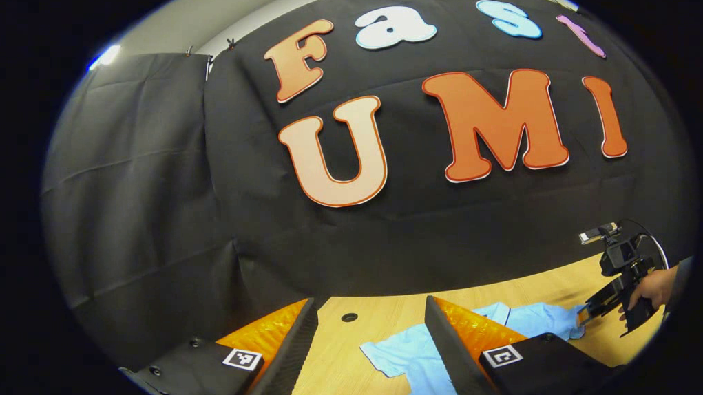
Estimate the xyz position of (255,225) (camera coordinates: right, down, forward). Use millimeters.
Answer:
(-352, 110, 749)

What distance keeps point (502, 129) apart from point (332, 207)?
1.793 feet

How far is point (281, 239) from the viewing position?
2.502 feet

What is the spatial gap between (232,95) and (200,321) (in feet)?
3.113

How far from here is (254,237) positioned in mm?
750

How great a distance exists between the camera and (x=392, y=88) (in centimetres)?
51.8

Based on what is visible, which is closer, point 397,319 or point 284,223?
point 397,319

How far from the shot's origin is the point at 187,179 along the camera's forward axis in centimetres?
63.5

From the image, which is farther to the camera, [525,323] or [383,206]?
[383,206]

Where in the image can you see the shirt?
(410, 378)

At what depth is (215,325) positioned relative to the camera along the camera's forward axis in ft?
1.723

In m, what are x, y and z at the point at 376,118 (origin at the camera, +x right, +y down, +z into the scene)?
(0.065, -0.242, 0.557)

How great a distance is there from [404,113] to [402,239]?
15.86 inches

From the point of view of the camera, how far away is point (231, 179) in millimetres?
738

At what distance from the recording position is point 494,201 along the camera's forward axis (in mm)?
499

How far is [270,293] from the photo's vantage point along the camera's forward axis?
75.0cm

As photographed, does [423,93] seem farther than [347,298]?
No

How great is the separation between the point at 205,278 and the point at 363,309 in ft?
1.838
